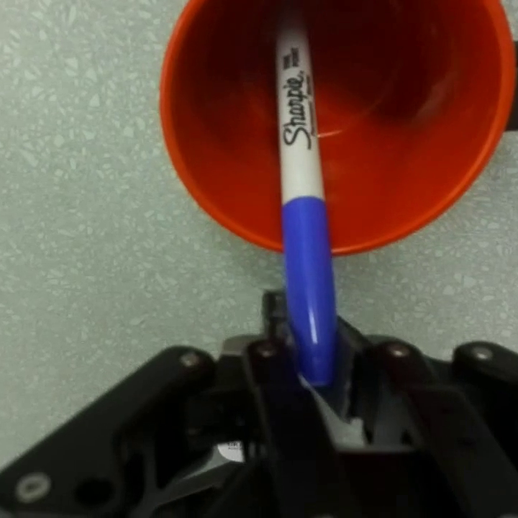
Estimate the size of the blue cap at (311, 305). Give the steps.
Physical size: about 5.6 cm
Opposite edges: (303, 197), (317, 386)
Size in the image = sqrt((317 - 303)^2 + (386 - 197)^2) = 190 px
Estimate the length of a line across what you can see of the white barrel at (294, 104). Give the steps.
Physical size: about 1.2 cm
Opposite edges: (278, 106), (314, 103)
Size in the image = sqrt((314 - 278)^2 + (106 - 103)^2) = 36 px
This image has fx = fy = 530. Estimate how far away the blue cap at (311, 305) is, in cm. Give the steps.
Depth = focal length * physical size / size in the image = 530 * 5.6 / 190 = 15.6 cm
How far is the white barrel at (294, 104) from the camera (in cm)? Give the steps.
Depth = focal length * physical size / size in the image = 530 * 1.2 / 36 = 17.7 cm
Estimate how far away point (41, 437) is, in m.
0.378
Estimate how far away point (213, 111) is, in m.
0.168
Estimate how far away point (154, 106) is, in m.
0.234
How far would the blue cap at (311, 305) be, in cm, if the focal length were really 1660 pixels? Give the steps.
Depth = focal length * physical size / size in the image = 1660 * 5.6 / 190 = 48.9 cm
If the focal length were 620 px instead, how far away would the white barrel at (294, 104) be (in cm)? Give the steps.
Depth = focal length * physical size / size in the image = 620 * 1.2 / 36 = 20.7 cm
